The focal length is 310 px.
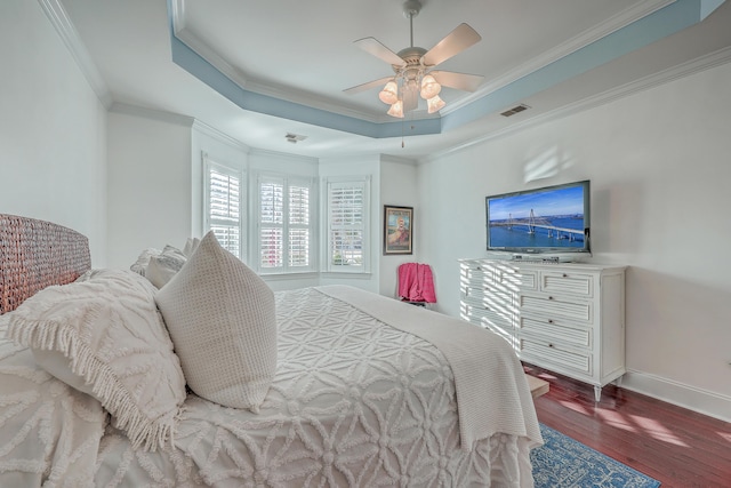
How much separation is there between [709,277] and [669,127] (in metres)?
1.16

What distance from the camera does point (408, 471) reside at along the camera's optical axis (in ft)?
3.29

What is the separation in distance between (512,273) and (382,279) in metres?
1.92

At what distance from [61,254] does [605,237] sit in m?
3.79

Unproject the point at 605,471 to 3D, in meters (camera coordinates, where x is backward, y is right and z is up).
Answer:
(-1.62, 1.27, -1.20)

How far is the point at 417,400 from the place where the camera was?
1043mm

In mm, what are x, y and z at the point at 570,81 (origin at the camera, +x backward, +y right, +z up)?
(-2477, 1661, 1314)

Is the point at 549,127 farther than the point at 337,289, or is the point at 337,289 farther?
the point at 549,127

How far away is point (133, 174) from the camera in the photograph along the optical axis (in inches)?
114

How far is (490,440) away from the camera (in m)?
1.20

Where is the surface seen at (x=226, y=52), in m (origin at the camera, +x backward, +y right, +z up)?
(-2.54, -1.15, 1.59)

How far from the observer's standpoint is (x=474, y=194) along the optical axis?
3949 mm

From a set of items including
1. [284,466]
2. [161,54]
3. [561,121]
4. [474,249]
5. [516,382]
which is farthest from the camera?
[474,249]

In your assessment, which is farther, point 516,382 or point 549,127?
point 549,127

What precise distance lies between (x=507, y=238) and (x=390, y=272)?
5.74 ft

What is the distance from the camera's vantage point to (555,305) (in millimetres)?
2600

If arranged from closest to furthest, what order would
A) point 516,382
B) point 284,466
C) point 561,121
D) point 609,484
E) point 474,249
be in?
point 284,466 → point 516,382 → point 609,484 → point 561,121 → point 474,249

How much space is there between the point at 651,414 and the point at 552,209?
5.66 feet

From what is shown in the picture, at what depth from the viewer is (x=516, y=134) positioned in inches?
136

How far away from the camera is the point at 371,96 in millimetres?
3260

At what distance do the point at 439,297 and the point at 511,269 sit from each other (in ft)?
5.33

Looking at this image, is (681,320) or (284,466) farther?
(681,320)

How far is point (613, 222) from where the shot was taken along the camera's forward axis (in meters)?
2.65
